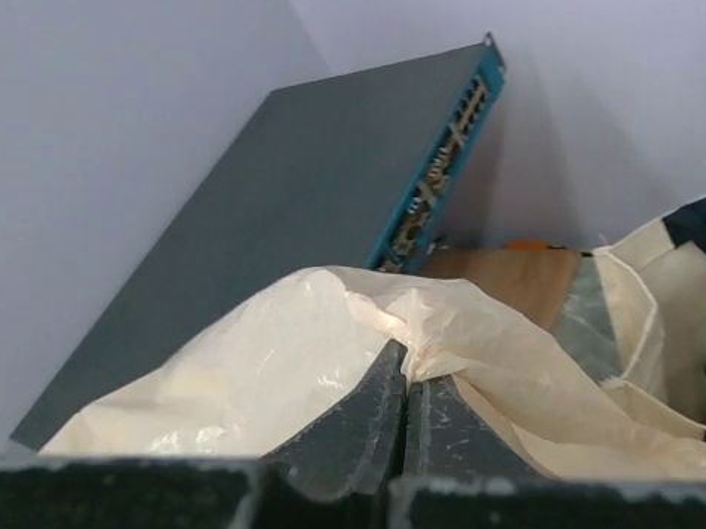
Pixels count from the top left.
Operator: Which is at less depth: point (195,131) or point (407,200)?
Robot: Point (407,200)
Operator: Which one is deeper in the image, point (512,476) or point (598,228)?
Robot: Point (598,228)
Operator: Distance of point (298,451) from the lens?
Robot: 3.4 inches
Operator: Point (631,119) or point (341,171), which one's closer?
Robot: Point (341,171)
Operator: How far from point (298,451) is point (598,228)?
Robot: 31.0 inches
